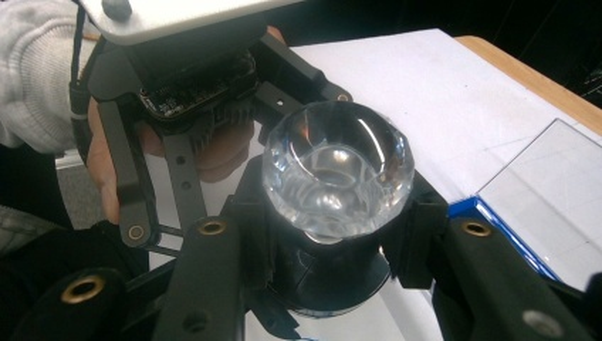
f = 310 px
the faceted crystal knob_width (millimetres):
43
